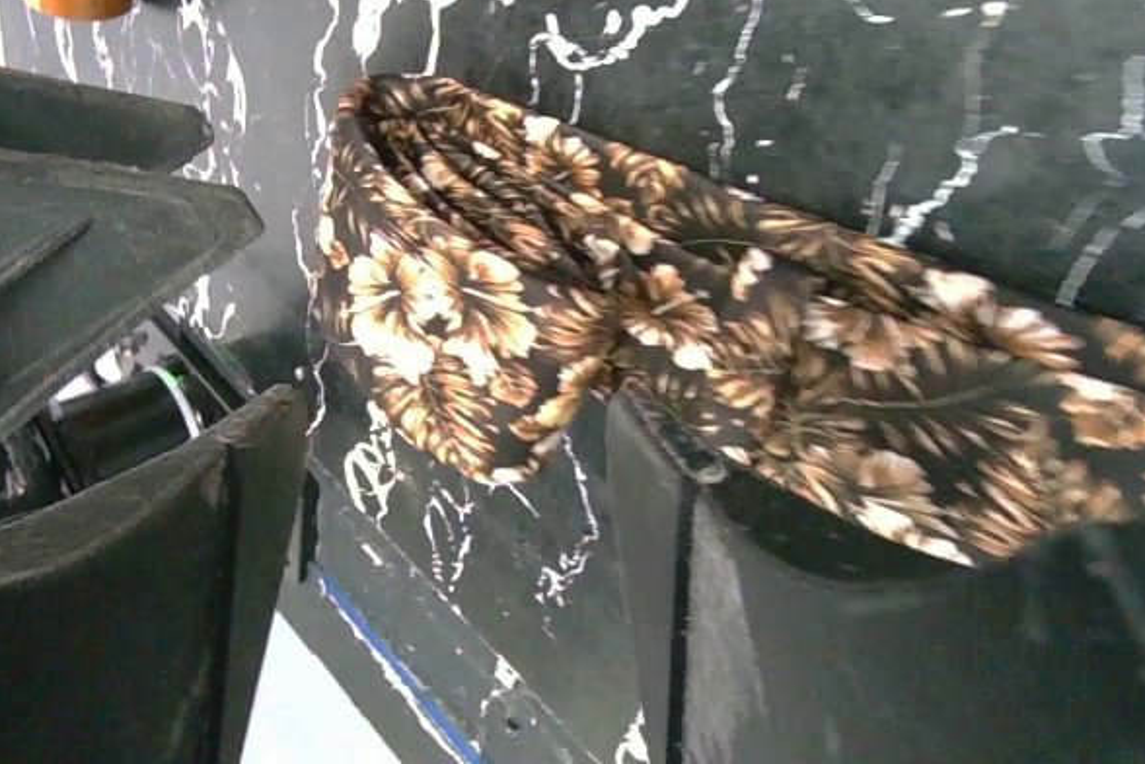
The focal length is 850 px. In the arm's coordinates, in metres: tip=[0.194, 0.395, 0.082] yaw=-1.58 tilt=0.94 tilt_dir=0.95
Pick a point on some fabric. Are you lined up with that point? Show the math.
Fabric: pixel (544, 271)
Going straight down, the gripper lands at: (542, 365)
Error right in the image ≈ -0.007 m
Error up in the image ≈ 0.016 m
Image right, in the arm's axes = (cos(yaw), sin(yaw)) = (cos(-1.58), sin(-1.58)) = (-0.009, -1.000)
Image up, in the arm's axes = (-sin(yaw), cos(yaw)) = (1.000, -0.009)
Move = error right * image right + error up * image up = -0.007 * (-0.009, -1.000) + 0.016 * (1.000, -0.009) = (0.016, 0.007) m
Target = tip + move = (0.194, 0.395) + (0.016, 0.007) = (0.210, 0.402) m
Distance to move = sqrt(0.016^2 + 0.007^2) = 0.017 m
Lined up (within 0.02 m)? 0.017 < 0.02, so yes
